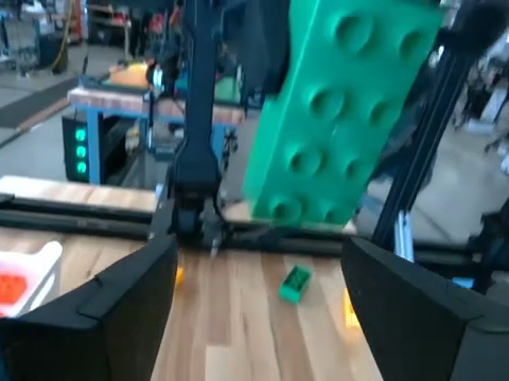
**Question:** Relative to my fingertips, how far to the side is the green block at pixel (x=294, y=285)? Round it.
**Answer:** right by 8 centimetres

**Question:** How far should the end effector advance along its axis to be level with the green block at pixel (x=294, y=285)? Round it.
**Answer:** approx. 35 centimetres

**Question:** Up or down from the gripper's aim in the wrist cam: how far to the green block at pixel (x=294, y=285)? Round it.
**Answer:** down by 26 centimetres

